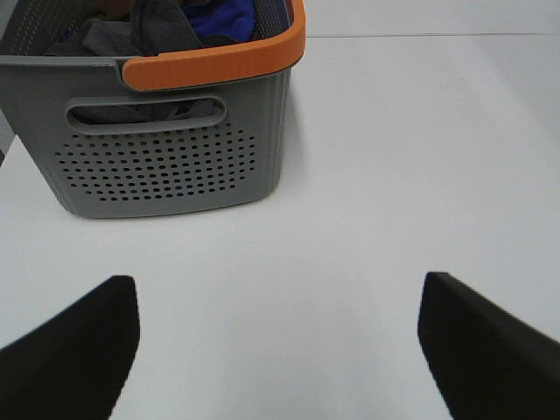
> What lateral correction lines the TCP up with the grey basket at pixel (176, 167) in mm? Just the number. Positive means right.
-89
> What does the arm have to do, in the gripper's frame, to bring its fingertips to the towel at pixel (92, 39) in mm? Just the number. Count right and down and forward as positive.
-194, -58, 397
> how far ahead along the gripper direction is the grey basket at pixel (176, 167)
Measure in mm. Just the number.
274
